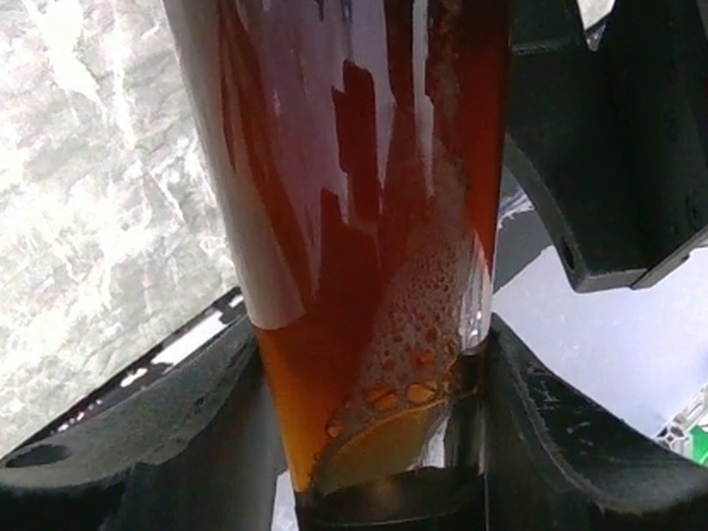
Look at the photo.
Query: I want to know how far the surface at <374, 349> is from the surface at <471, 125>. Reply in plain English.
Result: Approximately 3.7 cm.
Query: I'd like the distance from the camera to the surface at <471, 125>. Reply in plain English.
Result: Close to 10.2 cm.
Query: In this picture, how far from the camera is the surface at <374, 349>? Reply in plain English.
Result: Around 11.3 cm.
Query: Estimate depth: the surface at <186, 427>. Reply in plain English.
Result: About 8.6 cm.
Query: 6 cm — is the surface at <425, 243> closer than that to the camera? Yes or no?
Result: No.
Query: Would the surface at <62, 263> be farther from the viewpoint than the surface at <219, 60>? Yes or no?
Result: Yes.
